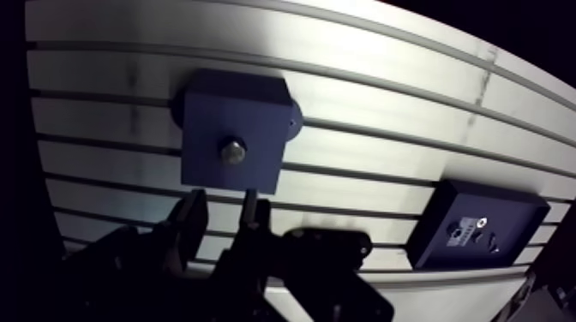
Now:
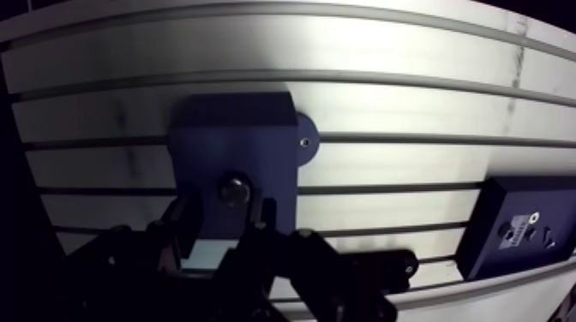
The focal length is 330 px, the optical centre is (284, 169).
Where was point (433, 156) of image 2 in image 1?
[396, 152]
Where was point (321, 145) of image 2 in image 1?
[304, 127]
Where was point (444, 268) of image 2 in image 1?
[395, 255]
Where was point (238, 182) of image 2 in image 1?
[237, 145]
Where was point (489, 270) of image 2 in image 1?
[436, 263]
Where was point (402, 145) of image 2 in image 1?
[371, 138]
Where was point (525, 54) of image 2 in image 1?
[490, 78]
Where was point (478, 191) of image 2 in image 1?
[433, 189]
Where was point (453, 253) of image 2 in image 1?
[404, 242]
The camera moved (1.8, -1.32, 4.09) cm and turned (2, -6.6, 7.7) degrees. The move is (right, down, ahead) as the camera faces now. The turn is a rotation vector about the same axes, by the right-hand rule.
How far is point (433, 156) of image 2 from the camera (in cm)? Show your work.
Match in image 1: (396, 152)
Lens distortion: too large to triangulate
Depth ≈ 27.3 cm
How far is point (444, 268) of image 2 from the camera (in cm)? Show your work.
Match in image 1: (395, 255)
Lens distortion: too large to triangulate
Depth ≈ 34.8 cm
